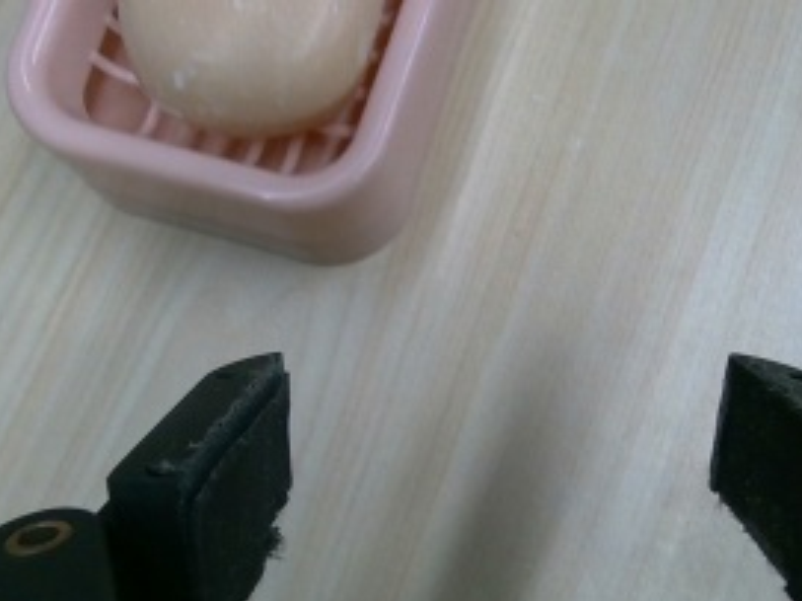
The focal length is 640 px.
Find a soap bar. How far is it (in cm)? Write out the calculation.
Location: (250, 66)
Opposite edges: (134, 68), (365, 68)
Apparent span = 365 − 134 = 231 px
Actual span ≈ 4.6 cm
Depth = focal length × actual span / apparent span = 640 × 4.6 / 231 = 12.7 cm
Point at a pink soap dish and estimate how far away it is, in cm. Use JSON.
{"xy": [306, 196], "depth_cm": 13.0}
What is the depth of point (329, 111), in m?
0.135
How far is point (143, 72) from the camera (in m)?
0.129
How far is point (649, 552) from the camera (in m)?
0.147
